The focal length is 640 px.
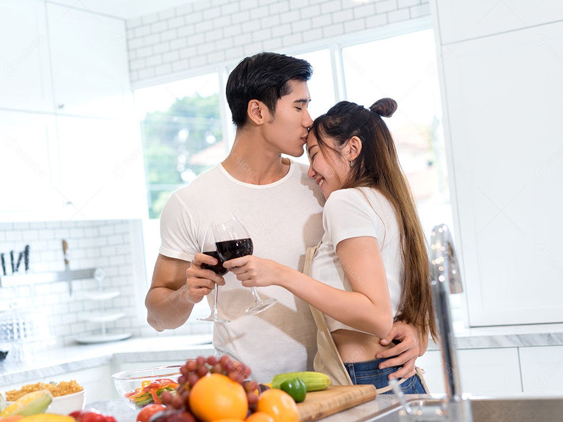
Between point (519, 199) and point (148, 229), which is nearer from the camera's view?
point (519, 199)

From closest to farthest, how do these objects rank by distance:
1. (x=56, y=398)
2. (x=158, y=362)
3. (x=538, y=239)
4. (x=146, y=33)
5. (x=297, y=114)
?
1. (x=56, y=398)
2. (x=297, y=114)
3. (x=538, y=239)
4. (x=158, y=362)
5. (x=146, y=33)

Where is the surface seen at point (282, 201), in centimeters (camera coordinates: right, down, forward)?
(0, -3, 208)

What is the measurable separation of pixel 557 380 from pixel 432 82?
69.0 inches

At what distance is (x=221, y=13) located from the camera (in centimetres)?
420

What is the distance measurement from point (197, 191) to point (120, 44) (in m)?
2.75

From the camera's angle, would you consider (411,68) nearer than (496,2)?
No

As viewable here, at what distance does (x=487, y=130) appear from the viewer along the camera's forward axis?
3.15 metres

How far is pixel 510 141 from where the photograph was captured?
3.11m

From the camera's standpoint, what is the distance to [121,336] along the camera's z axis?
4236 millimetres

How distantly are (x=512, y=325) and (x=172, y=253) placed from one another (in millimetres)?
1904

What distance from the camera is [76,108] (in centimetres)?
402

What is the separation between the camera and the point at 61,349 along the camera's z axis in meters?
4.08

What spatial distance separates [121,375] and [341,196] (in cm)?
71

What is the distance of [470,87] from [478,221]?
0.66 meters

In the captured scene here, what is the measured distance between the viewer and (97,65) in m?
4.23

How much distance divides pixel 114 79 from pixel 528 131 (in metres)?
2.68

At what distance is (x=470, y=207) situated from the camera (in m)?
3.18

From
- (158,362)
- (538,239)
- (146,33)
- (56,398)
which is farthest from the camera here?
(146,33)

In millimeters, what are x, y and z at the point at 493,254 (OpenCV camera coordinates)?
(1039, 214, 3149)

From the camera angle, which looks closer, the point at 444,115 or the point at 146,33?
the point at 444,115

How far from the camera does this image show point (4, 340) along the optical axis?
11.5 ft

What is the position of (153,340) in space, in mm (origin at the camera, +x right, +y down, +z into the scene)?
(-819, 830, 4132)
